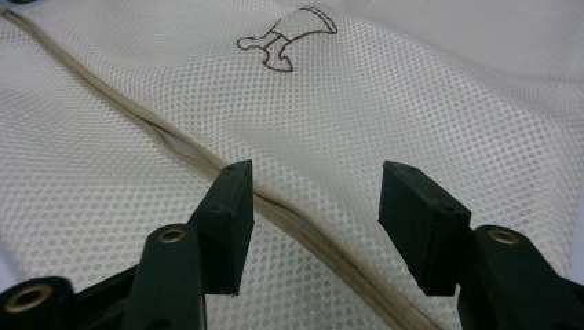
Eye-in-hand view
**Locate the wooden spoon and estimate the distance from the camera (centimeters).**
I can't see the wooden spoon here.

**Between the surface at (452, 131) and the surface at (526, 55), what's the distance? Give it in centimeters.**
roughly 11.7 cm

**Can you measure the zipper @ (276, 202) to the surface at (342, 102)? Give it in centimeters.**
Approximately 8.5 cm.

